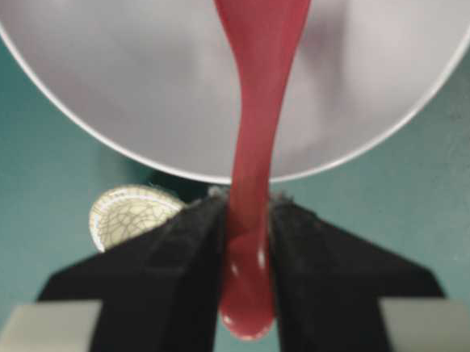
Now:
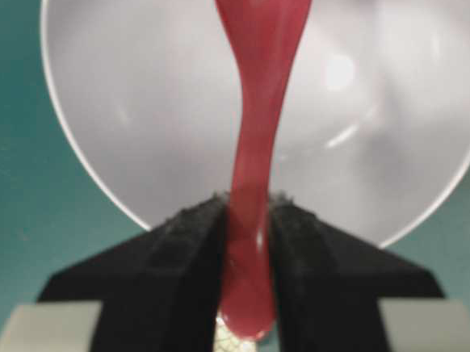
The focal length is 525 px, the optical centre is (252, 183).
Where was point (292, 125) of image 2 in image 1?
hidden
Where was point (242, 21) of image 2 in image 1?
moved
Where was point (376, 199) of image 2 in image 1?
[352, 101]
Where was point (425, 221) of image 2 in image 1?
[401, 128]
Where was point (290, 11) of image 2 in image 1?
moved
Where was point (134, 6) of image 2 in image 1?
out of view
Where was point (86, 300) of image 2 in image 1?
on the gripper
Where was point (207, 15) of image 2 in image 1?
out of view
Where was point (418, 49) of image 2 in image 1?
out of view
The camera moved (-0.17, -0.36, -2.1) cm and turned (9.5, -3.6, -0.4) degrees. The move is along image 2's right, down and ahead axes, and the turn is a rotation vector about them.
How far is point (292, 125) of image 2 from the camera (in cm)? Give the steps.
In image 1: hidden, so can't triangulate
Depth by eye: about 22.8 cm
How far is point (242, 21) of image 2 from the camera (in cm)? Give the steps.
In image 1: it moved, so can't triangulate
Depth by eye: about 15.9 cm
